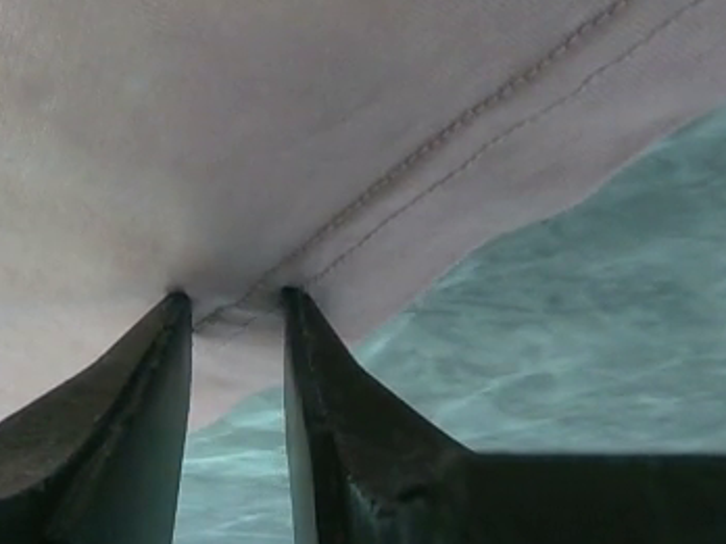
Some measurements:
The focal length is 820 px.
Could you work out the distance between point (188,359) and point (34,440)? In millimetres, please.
72

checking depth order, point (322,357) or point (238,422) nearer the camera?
point (322,357)

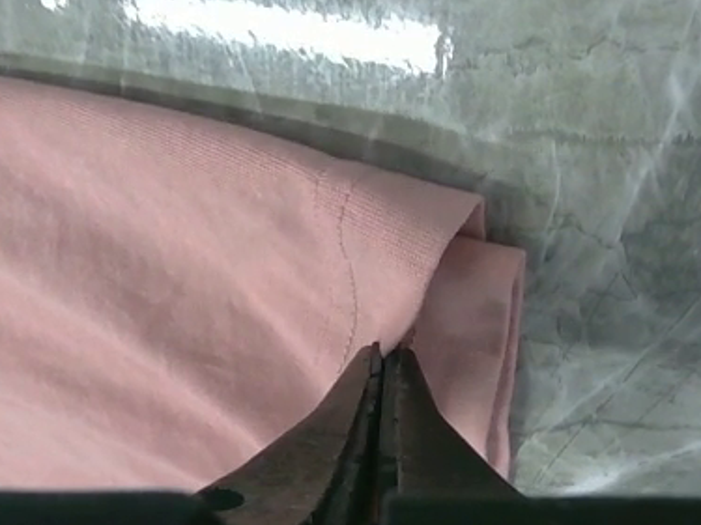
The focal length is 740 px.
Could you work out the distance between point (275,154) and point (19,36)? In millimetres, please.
64

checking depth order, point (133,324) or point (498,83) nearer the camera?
point (498,83)

